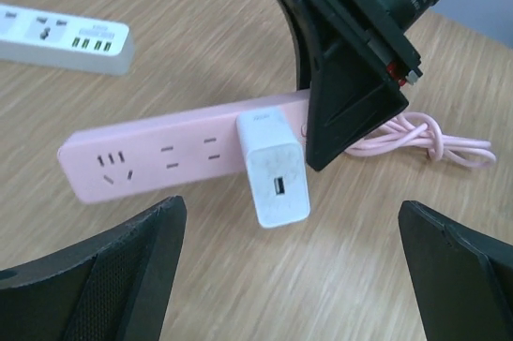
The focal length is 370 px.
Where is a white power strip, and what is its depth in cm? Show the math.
Position in the image: (36, 37)
Opposite edges: (61, 67), (69, 15)
Apparent span = √((69 - 61)² + (67 - 15)²) = 53 px
Physical span ≈ 5.6 cm
Distance from the camera = focal length × physical span / apparent span = 370 × 5.6 / 53 = 39.1 cm
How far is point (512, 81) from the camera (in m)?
0.507
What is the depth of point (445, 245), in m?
0.106
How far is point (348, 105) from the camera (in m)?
0.238
